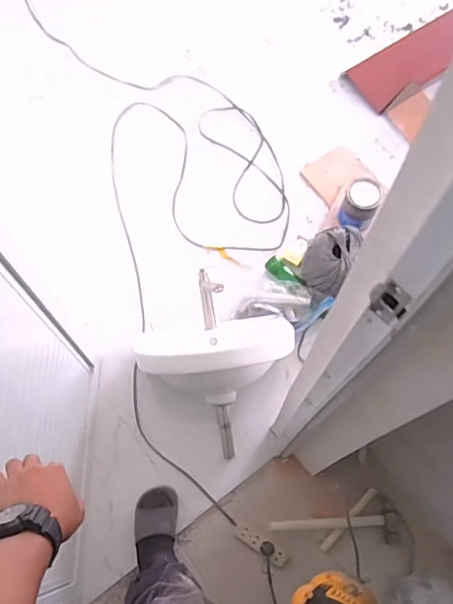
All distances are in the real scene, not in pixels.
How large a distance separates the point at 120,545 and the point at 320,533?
509 millimetres

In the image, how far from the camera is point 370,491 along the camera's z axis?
1290mm

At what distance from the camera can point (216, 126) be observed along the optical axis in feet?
5.770

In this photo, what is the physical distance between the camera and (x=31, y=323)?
931 millimetres

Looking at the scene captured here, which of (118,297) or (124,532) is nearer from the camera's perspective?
(124,532)

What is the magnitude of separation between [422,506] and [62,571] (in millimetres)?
895

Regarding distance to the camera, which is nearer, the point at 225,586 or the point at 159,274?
the point at 225,586

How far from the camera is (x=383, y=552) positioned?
3.959 feet

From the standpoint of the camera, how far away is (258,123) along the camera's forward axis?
69.71 inches

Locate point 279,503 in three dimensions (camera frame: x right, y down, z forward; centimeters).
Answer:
(13.9, 52.8, 128.8)

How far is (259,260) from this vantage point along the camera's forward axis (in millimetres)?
1542

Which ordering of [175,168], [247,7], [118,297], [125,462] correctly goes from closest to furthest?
[125,462], [118,297], [175,168], [247,7]

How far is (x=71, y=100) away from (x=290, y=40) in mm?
811

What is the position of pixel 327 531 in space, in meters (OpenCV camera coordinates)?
(0.256, 0.581, 1.240)

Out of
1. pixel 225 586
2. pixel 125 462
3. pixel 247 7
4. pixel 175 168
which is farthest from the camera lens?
pixel 247 7

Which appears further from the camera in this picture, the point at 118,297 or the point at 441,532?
the point at 118,297

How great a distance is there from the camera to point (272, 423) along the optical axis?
1337 millimetres

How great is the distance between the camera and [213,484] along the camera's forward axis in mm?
1305

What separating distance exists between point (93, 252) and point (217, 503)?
82.2cm

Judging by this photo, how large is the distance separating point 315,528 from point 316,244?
77.7cm

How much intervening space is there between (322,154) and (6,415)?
128.1 cm

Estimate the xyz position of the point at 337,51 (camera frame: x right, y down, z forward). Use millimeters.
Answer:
(392, -883, 1918)

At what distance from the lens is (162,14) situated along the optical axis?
2001mm
